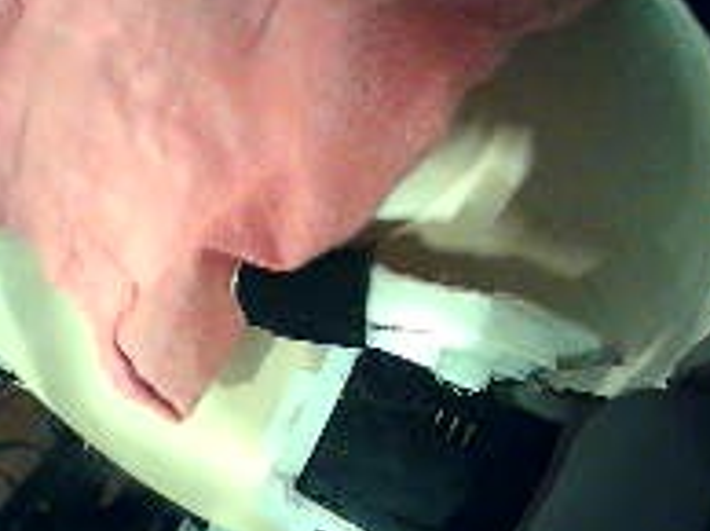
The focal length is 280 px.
<question>how far between pixel (x=451, y=225) and pixel (x=254, y=466)
(in centimeters)</question>
<answer>I'd say 11.0 centimetres.</answer>
<question>Which is further off, pixel (x=228, y=529) or pixel (x=258, y=375)?</question>
<answer>It would be pixel (x=228, y=529).</answer>
<question>How much distance separates the camera from pixel (x=225, y=499), in centimeters?</question>
<answer>About 10.5 centimetres.</answer>
<question>Is the camera more than 8.7 centimetres away from pixel (x=451, y=225)? (yes/no)</question>
<answer>no</answer>
<question>In this photo, does pixel (x=473, y=126) lie less than 3 centimetres from the point the shot was taken from? (yes/no)</question>
<answer>no</answer>
<question>Determine the distance from pixel (x=258, y=375) to pixel (x=473, y=126). (in centimeters)</question>
<answer>It comes to 7.7 centimetres.</answer>
